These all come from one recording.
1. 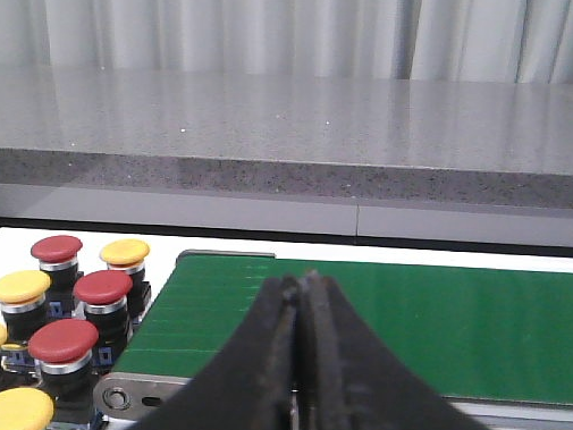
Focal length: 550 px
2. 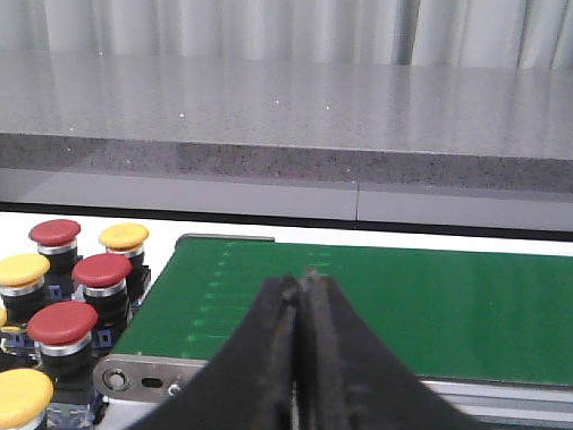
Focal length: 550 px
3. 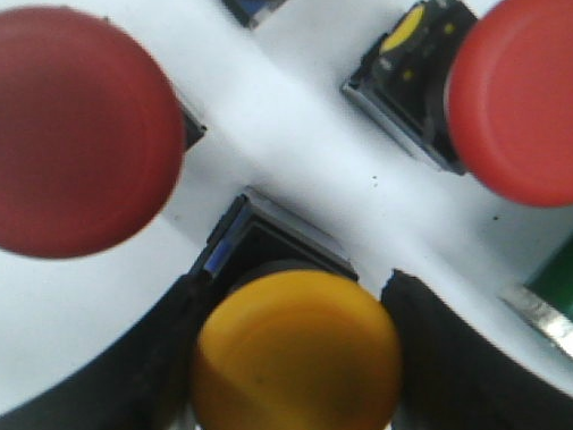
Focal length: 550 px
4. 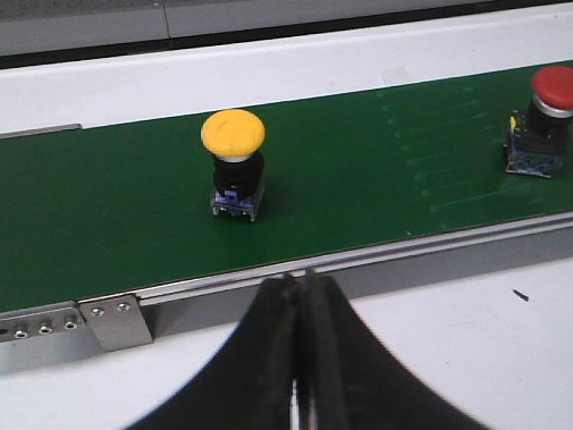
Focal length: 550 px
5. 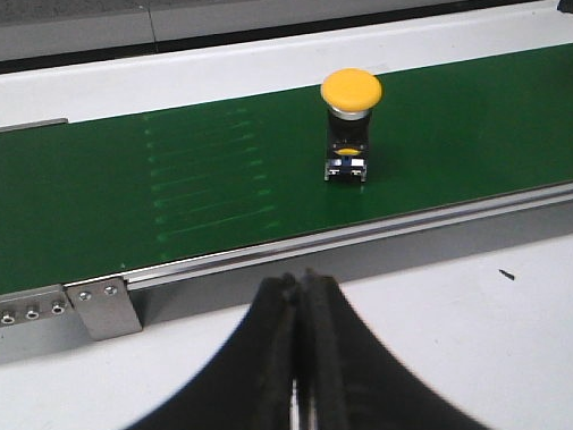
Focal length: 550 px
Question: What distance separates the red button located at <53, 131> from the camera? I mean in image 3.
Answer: About 8.3 centimetres.

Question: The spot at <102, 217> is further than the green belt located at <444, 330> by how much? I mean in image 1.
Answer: Roughly 30.4 centimetres.

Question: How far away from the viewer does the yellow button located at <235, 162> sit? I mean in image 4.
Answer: 33.0 centimetres.

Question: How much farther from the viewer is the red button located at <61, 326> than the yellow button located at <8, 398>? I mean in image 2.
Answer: Around 5.2 centimetres deeper.

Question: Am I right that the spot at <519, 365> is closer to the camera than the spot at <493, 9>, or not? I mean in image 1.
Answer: Yes.

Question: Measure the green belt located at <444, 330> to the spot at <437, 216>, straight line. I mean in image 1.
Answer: Roughly 27.3 centimetres.

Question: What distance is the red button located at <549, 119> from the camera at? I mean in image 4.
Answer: 36.1 centimetres.

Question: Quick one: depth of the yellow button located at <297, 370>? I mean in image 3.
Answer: I'd say 9.7 centimetres.

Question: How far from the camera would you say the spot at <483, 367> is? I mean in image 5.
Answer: Estimated at 38.1 centimetres.

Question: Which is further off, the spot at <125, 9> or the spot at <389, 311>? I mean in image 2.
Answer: I'd go with the spot at <125, 9>.

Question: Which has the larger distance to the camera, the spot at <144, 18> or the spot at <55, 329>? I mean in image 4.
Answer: the spot at <144, 18>

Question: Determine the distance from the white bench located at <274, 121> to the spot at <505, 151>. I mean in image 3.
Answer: Around 8.2 centimetres, point to point.

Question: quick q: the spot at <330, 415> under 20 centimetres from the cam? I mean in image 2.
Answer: Yes.

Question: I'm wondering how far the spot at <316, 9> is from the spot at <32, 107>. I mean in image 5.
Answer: It's about 31.5 centimetres.

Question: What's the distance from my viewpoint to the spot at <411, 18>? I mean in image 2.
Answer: Approximately 114.0 centimetres.

